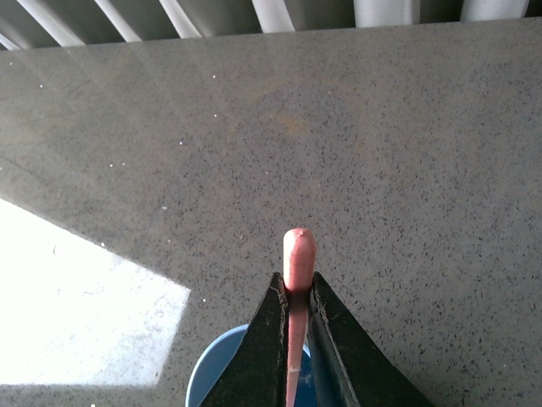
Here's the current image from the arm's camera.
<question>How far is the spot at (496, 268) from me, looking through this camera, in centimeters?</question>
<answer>Roughly 26.2 cm</answer>
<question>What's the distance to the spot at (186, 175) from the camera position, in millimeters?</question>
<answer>Roughly 393 mm</answer>
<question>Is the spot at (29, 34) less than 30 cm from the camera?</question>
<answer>No</answer>
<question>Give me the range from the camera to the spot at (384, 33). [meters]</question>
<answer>Roughly 0.417 m</answer>
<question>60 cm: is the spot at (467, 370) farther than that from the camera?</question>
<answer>No</answer>
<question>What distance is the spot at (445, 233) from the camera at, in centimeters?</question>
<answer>Roughly 28.4 cm</answer>
